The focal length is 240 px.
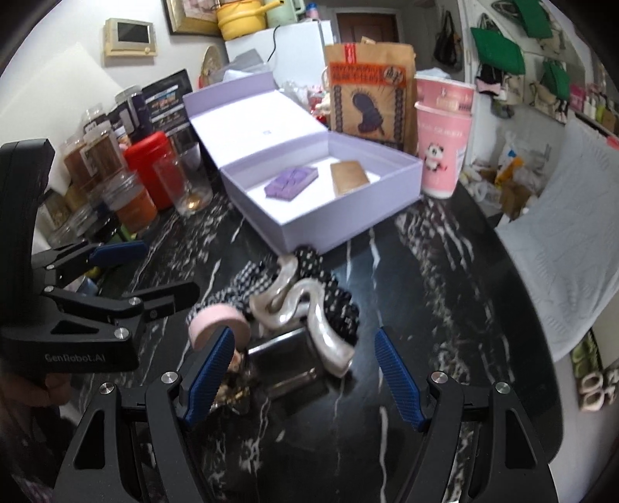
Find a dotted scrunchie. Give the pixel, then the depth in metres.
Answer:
[341,306], 0.183 metres

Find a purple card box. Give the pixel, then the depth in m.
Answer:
[291, 183], 0.347 m

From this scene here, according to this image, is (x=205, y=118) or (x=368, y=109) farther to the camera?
(x=205, y=118)

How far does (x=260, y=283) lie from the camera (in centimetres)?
21.7

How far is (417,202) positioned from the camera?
0.988 ft

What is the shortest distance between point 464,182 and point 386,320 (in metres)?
1.937

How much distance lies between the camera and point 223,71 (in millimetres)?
537

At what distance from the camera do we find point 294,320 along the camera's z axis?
0.556ft

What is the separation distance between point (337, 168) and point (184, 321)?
0.277 m

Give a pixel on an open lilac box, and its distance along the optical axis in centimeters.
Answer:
(333, 228), 24.6 centimeters

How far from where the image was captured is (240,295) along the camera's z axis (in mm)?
215

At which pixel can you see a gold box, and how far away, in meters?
(348, 176), 0.290 meters

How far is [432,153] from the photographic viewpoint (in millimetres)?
260

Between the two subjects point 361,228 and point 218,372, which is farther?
point 361,228

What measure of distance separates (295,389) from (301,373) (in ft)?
0.045

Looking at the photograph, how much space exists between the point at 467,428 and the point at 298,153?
1.490 feet

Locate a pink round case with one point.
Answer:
(219, 323)

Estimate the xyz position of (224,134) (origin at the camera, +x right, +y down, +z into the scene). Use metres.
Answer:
(-0.151, -0.242, 0.380)

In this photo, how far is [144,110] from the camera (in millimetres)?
299

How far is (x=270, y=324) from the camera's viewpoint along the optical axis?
161mm

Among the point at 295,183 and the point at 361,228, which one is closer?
the point at 361,228

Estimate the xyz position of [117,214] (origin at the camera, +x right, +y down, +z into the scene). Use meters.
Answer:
(-0.320, -0.084, 0.308)
